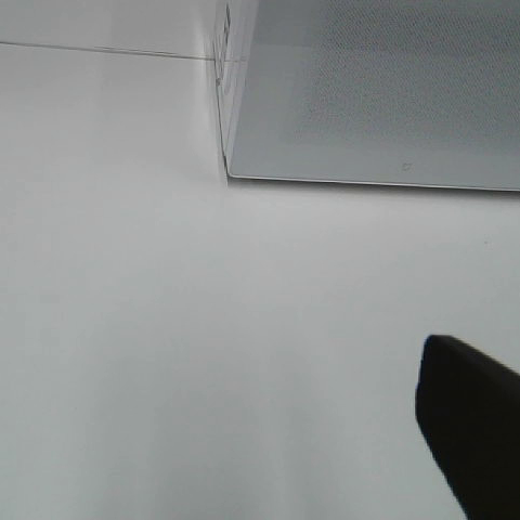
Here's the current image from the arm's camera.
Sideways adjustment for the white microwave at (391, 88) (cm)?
16.4 centimetres right
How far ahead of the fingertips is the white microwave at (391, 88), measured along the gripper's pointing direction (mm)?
about 367 millimetres
